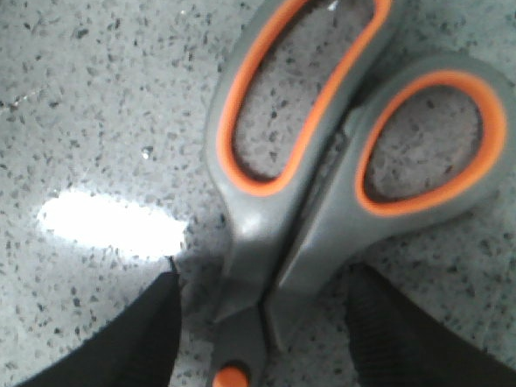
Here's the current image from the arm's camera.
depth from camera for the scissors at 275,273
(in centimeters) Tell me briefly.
Depth: 11 cm.
